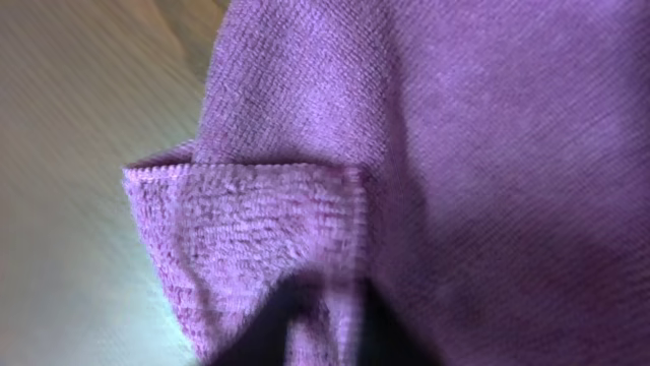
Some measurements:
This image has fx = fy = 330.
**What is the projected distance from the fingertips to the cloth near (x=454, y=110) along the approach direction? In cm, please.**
2.4 centimeters

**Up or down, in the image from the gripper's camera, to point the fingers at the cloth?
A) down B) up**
B) up

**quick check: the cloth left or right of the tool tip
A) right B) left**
A) right

